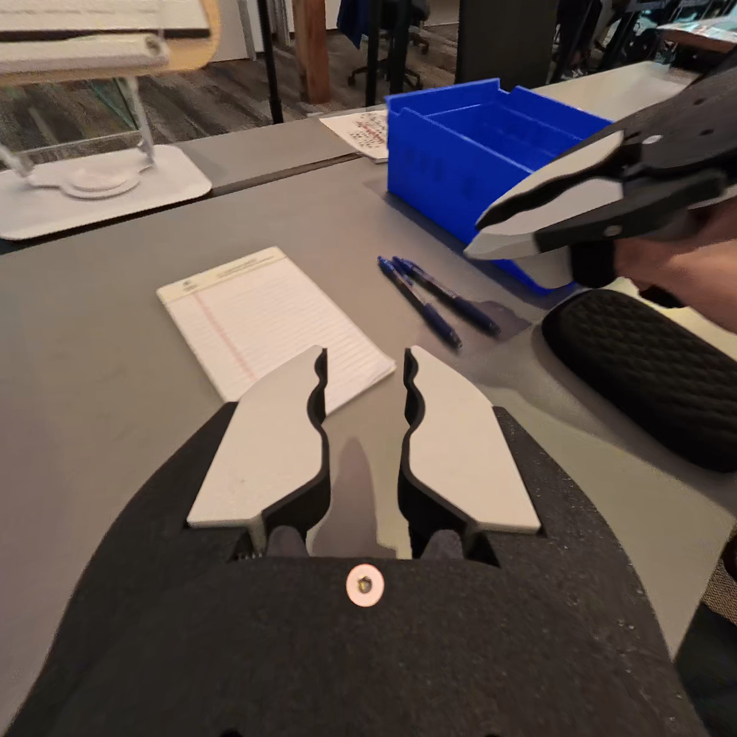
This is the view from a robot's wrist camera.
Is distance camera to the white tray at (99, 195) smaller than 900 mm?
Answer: Yes
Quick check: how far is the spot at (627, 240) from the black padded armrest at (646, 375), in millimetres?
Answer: ~146 mm
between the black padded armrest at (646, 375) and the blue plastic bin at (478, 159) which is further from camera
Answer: The blue plastic bin
